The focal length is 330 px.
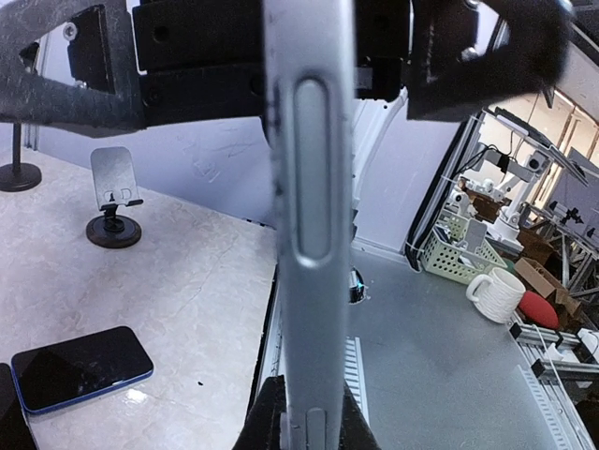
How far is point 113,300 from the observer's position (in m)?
0.359

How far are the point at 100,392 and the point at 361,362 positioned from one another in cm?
31.6

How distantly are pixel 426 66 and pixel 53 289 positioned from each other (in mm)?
441

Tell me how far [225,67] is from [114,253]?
0.421 metres

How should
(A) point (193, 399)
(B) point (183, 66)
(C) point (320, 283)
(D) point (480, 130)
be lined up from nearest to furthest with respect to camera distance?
(C) point (320, 283) → (B) point (183, 66) → (A) point (193, 399) → (D) point (480, 130)

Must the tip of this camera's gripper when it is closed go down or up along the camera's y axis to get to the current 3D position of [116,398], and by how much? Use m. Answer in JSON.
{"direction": "down", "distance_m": 0.114}

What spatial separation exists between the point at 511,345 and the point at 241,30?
2.284 feet

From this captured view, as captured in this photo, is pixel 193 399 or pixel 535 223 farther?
pixel 535 223

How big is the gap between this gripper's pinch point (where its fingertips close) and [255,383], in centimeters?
27.4

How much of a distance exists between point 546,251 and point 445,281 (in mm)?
3236

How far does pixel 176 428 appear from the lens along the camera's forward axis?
0.251 metres

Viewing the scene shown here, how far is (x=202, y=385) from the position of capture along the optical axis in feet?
1.003

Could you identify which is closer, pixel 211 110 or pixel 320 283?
pixel 320 283

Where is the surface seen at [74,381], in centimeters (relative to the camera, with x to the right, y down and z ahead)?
(-21.6, 14.8, 24.0)

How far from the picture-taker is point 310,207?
0.045 meters

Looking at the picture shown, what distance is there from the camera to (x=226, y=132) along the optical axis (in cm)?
66.9

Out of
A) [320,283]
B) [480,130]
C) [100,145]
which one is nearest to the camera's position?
[320,283]

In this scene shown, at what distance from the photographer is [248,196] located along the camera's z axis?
0.727m

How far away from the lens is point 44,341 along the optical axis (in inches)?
10.37

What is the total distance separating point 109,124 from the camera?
3.34 inches

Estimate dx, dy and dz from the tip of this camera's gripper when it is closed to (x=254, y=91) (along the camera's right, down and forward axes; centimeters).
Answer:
(-1.8, -9.9, 1.7)

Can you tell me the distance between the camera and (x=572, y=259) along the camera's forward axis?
292.2 cm

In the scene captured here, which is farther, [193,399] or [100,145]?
[100,145]

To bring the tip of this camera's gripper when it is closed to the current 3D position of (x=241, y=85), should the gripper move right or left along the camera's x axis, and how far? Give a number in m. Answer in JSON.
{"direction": "left", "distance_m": 0.022}

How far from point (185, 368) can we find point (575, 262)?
419.1cm

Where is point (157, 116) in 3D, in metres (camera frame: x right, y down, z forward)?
(-0.053, -0.040, 0.110)

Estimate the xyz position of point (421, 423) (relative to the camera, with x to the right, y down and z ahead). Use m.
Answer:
(0.148, 0.241, 0.336)
